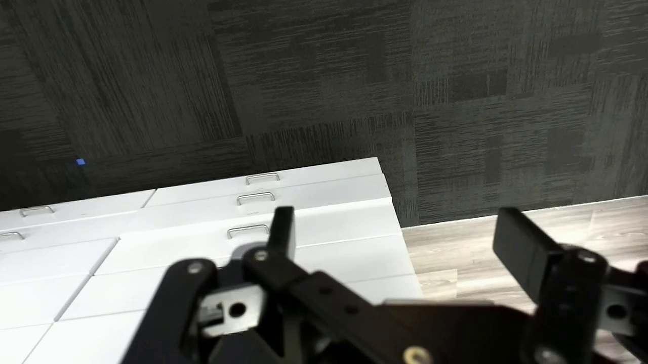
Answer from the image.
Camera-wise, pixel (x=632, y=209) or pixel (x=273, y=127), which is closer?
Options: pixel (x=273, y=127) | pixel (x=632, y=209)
pixel (x=273, y=127)

